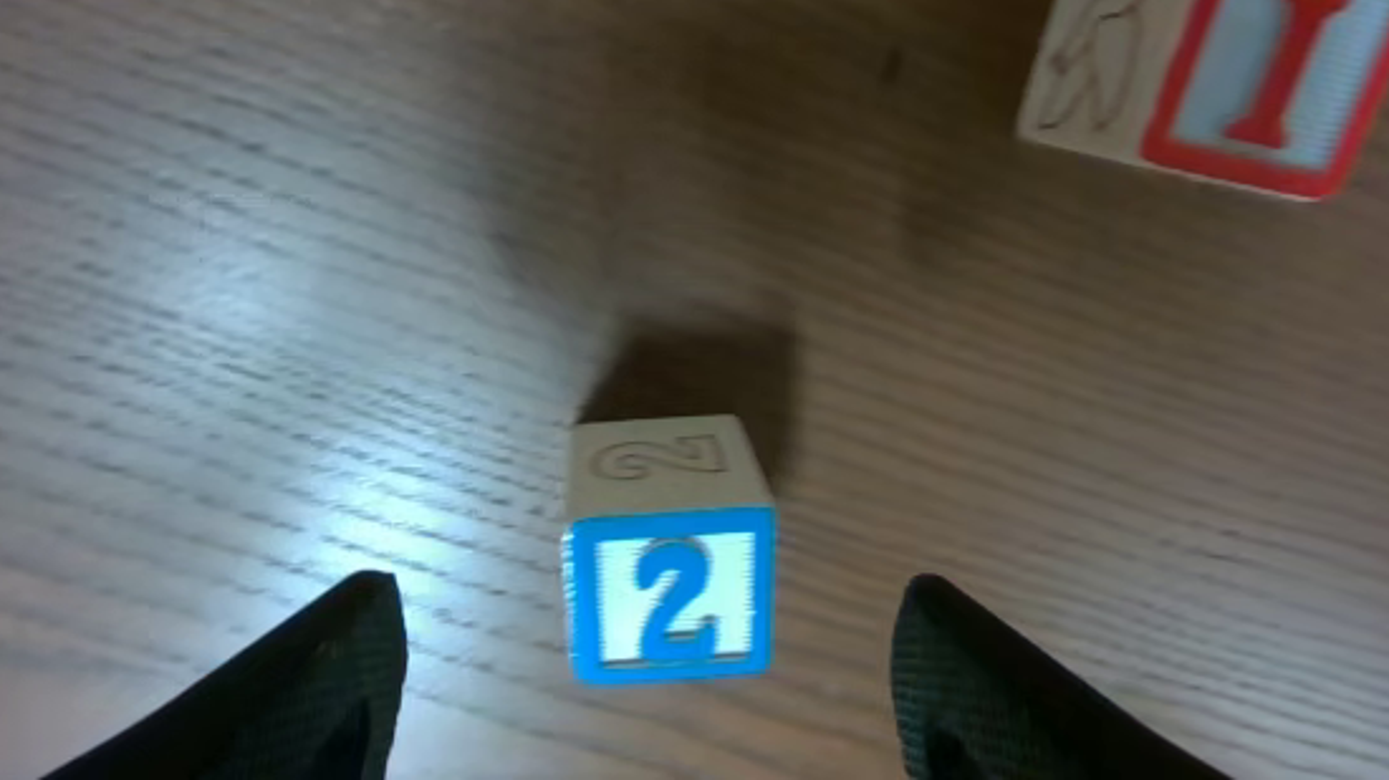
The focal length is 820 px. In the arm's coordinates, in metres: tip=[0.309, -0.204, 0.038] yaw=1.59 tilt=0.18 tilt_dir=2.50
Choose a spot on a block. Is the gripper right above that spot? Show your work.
Block: at (1231, 18)
Where the gripper would land: (619, 529)
Error right in the image ≈ 0.072 m
Error up in the image ≈ 0.068 m
Image right, in the arm's axes = (cos(yaw), sin(yaw)) = (cos(1.59), sin(1.59)) = (-0.019, 1.000)
Image up, in the arm's axes = (-sin(yaw), cos(yaw)) = (-1.000, -0.019)
Move = error right · image right + error up · image up = 0.072 · (-0.019, 1.000) + 0.068 · (-1.000, -0.019) = (-0.069, 0.071) m
Target = tip + move = (0.309, -0.204) + (-0.069, 0.071) = (0.240, -0.133) m
Length of the move = √((-0.069)² + 0.071²) = 0.099 m
Lined up (within 0.02 m)? 0.099 ≥ 0.02, so no
